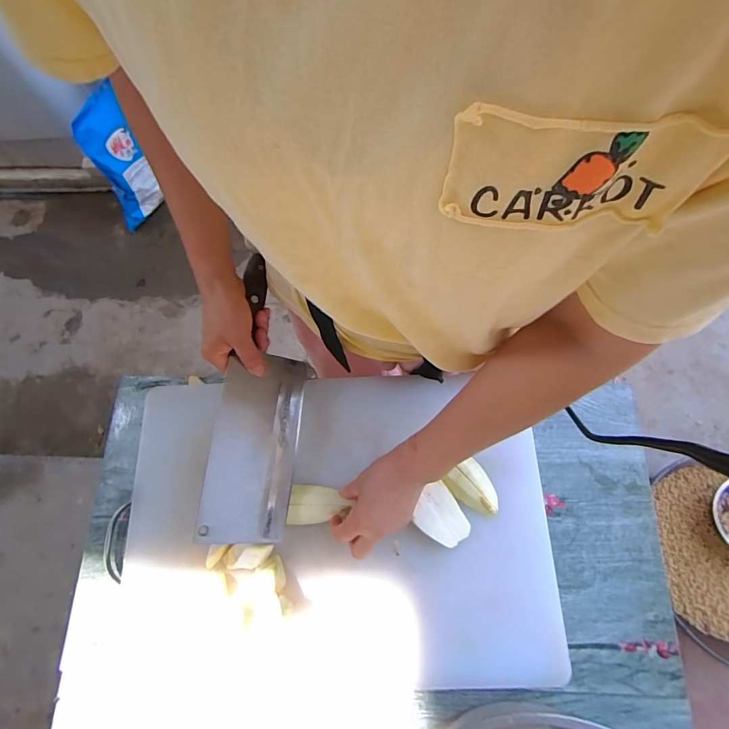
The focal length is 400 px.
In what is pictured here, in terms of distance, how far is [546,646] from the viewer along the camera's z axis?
436 millimetres

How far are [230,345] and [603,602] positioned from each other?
507 mm

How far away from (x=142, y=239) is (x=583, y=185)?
158.7 cm

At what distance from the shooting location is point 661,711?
0.43 m

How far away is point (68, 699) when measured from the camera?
0.46m

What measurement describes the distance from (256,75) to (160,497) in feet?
1.65

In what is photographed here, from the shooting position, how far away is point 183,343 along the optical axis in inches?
50.79

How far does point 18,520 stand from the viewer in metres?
1.05

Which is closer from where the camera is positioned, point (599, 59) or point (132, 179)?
point (599, 59)

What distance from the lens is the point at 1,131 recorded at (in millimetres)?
1230

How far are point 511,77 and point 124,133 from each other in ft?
4.75

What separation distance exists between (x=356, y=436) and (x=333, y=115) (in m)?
0.40

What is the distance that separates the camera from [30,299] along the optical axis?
139.2 centimetres

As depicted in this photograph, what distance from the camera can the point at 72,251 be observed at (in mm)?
1428

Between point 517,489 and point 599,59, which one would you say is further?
point 517,489

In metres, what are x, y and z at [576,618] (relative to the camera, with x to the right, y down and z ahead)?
(0.238, 0.286, 0.455)

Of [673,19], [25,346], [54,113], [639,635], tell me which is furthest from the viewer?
[25,346]

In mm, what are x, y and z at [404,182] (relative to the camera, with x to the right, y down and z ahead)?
(17, -76, 168)

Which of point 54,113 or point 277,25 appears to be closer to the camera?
point 277,25

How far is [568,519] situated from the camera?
489mm

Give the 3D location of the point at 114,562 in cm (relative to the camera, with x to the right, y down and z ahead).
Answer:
(-30.3, 24.1, 49.1)

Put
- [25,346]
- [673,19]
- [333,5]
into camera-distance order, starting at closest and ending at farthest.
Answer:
[673,19] → [333,5] → [25,346]

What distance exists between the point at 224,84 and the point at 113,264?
4.947ft
